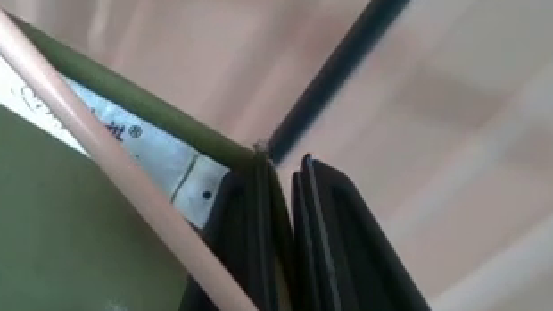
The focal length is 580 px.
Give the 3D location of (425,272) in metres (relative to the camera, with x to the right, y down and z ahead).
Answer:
(0.223, 0.177, 0.869)

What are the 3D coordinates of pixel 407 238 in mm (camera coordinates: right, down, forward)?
(185, 119, 824)

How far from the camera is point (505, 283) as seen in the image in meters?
0.868

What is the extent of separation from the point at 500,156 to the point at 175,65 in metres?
0.398

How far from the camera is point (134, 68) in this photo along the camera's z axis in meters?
0.670

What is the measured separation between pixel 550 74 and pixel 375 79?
7.02 inches

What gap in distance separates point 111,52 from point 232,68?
141 millimetres

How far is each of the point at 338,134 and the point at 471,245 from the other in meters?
0.276

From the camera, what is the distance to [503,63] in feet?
2.047

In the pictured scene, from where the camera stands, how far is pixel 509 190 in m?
0.747

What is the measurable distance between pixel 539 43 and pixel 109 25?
0.448 m

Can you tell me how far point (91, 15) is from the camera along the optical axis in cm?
62.6

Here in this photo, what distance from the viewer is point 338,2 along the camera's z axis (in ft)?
1.938

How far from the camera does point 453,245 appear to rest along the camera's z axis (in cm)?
82.4

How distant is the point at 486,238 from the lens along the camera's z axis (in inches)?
31.92

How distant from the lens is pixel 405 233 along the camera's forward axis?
0.815 metres

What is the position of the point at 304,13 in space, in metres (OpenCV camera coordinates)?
(0.027, -0.141, 0.599)

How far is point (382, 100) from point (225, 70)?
18.1cm
